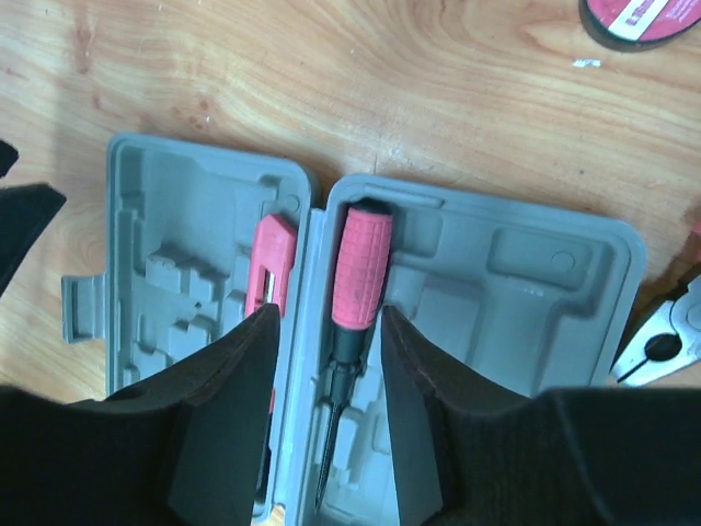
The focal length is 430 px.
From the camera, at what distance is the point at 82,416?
0.04 metres

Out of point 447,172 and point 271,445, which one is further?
point 271,445

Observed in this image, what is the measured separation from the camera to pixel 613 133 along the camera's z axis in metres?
0.16

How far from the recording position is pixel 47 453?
0.04 meters

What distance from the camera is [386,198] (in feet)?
0.58

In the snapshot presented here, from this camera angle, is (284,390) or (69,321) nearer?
(284,390)

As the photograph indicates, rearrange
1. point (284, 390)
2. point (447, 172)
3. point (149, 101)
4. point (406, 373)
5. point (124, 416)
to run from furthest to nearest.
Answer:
point (149, 101), point (284, 390), point (447, 172), point (406, 373), point (124, 416)

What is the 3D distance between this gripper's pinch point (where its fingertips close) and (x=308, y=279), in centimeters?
5.1

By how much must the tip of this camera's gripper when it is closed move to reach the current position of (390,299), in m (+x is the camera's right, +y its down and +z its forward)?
(0.026, -0.002, 0.046)

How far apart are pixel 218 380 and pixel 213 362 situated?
0.035 ft

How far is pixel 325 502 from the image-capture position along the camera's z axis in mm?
234

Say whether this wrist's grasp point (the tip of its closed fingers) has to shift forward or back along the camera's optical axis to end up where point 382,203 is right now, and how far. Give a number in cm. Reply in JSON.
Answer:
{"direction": "forward", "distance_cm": 3.7}

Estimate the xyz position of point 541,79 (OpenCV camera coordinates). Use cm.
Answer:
(7.7, -7.2, 16.8)

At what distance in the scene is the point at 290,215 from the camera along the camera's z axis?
21.1 centimetres

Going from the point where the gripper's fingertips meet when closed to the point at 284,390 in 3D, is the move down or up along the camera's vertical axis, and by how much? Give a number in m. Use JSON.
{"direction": "down", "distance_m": 0.046}

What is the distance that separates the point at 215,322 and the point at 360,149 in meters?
0.12

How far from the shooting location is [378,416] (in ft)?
0.70

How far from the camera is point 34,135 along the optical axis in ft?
0.90

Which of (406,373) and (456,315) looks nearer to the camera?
(406,373)

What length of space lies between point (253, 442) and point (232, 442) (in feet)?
0.07

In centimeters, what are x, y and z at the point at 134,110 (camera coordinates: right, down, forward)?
(-12.2, -8.6, 24.2)

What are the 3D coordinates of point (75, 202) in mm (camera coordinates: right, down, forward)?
(-177, -38, 274)

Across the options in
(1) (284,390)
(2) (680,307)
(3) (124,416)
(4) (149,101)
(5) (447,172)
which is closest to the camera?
(3) (124,416)

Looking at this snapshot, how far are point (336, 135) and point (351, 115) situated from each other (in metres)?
0.01

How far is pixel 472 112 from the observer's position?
7.07 inches

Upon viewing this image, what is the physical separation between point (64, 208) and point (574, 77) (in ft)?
0.98

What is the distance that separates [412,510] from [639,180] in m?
0.15
